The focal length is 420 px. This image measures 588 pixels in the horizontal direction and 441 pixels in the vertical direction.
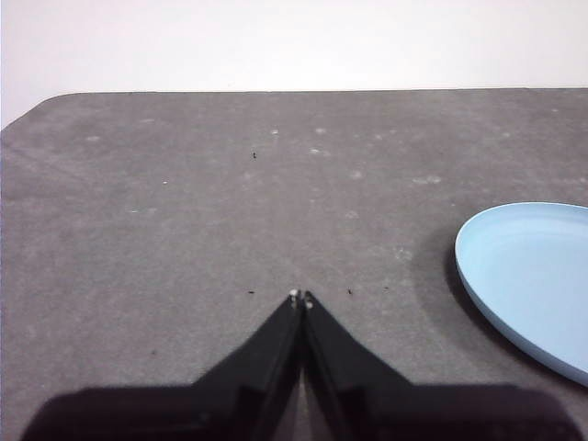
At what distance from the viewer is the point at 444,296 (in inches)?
12.23

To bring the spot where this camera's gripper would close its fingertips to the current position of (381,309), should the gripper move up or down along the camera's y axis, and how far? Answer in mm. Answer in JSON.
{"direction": "down", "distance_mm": 36}

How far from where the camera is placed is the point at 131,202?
1.360 ft

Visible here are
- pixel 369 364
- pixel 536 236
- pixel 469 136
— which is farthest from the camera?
pixel 469 136

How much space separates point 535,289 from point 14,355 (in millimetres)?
359

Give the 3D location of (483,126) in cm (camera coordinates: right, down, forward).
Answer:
(26.8, -14.0, 61.6)

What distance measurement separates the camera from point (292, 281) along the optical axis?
0.321 m

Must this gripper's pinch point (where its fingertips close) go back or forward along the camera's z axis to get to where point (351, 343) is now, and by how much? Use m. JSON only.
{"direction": "back", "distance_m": 0.037}

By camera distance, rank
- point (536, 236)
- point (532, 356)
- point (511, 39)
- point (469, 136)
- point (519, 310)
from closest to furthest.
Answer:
point (532, 356), point (519, 310), point (536, 236), point (469, 136), point (511, 39)

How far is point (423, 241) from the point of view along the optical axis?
370mm

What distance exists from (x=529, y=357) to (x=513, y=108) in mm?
538

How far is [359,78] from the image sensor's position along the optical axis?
760 mm

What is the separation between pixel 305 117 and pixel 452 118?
8.86 inches

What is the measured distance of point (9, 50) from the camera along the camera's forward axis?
67.8 centimetres

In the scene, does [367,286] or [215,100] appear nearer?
[367,286]

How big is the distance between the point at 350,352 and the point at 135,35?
739mm

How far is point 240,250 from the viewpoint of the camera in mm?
353

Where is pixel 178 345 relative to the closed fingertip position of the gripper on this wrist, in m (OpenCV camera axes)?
(-0.078, 0.053, 0.135)

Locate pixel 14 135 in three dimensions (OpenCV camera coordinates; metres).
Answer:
(-0.381, -0.114, 0.556)

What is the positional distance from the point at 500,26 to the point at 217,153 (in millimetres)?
561

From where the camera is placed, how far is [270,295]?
30.8 cm

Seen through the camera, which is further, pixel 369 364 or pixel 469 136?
pixel 469 136

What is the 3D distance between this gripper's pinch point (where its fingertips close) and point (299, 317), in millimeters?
22

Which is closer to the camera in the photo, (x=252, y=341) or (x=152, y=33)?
(x=252, y=341)

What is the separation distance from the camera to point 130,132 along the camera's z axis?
1.871ft

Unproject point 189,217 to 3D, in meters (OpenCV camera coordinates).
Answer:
(-0.105, -0.004, 0.394)

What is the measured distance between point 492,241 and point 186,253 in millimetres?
258
